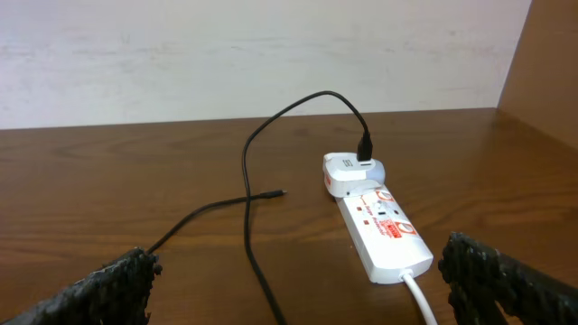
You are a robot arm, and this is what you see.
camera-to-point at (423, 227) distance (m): 0.34
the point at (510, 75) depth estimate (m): 0.62
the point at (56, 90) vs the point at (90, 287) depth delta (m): 0.47
